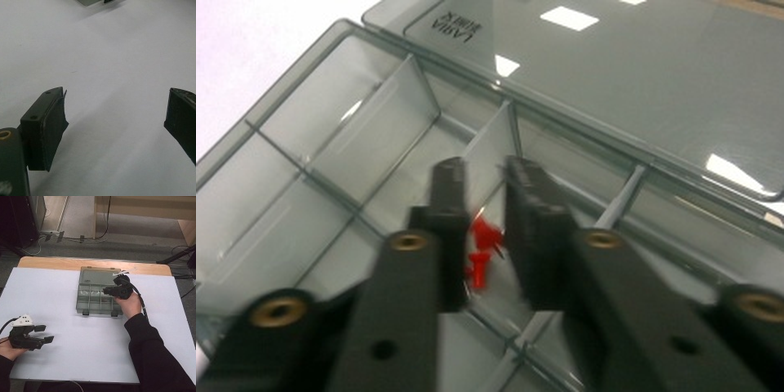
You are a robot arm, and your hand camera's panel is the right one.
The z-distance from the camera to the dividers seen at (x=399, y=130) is 160 millimetres.
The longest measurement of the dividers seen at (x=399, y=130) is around 58 millimetres.
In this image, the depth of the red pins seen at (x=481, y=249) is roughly 143 millimetres.
